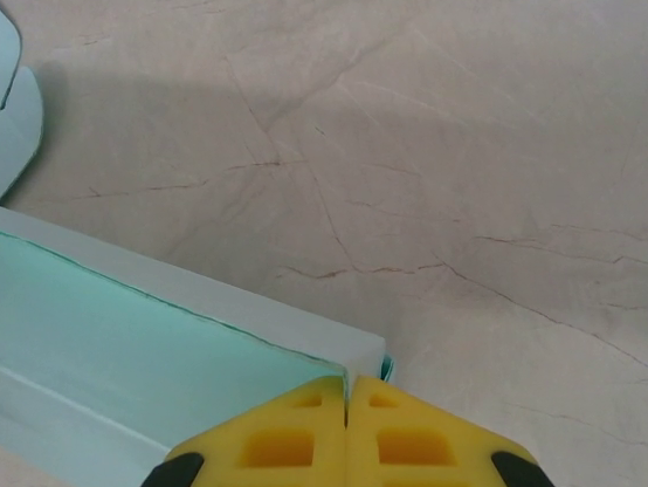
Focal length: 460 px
[INFO] depth of the paper box at (144, 351): 120 mm
[INFO] pixel (40, 145) camera distance: 241 mm
[INFO] pixel (463, 54) camera depth: 179 mm
[INFO] pixel (488, 29) z distance from camera: 177 mm
[INFO] distance from camera to pixel (584, 463): 160 mm
[INFO] pixel (481, 49) depth value: 177 mm
